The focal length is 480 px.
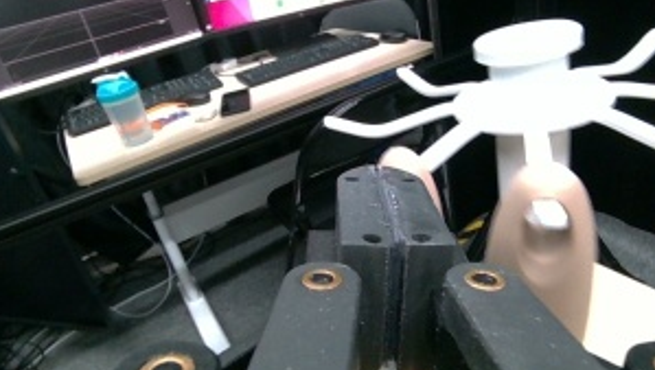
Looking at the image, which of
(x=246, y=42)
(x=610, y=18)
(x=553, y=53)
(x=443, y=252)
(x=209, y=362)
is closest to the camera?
(x=209, y=362)

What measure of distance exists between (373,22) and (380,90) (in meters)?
0.822

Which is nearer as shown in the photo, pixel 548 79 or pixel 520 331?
pixel 520 331

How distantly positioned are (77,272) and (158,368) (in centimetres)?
157.3

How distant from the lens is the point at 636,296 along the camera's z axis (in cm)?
57.8

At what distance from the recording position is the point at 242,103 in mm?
1217

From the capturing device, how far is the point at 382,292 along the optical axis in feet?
0.284

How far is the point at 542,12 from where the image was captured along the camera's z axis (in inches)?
48.58

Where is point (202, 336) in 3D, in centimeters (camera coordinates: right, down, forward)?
(-41.0, 49.8, 155.2)

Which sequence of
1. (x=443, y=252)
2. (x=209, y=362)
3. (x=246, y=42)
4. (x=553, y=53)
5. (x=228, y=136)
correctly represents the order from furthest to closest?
1. (x=246, y=42)
2. (x=228, y=136)
3. (x=553, y=53)
4. (x=443, y=252)
5. (x=209, y=362)

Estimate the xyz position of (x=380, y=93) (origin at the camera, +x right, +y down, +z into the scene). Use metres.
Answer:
(0.115, -0.200, 1.048)

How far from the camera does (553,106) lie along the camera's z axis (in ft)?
0.380

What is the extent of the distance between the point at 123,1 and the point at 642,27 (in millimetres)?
1354

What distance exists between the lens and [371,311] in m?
0.088

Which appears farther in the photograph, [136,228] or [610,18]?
[136,228]

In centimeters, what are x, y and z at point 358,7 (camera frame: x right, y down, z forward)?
(11.3, -64.4, 175.9)

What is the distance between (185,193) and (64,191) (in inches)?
15.77

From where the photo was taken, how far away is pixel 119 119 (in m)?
1.096

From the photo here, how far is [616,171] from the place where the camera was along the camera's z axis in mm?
1396

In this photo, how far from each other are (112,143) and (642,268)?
1.491m

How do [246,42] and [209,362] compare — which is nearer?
[209,362]

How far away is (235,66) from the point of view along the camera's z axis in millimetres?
1582

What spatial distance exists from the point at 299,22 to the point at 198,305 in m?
1.072
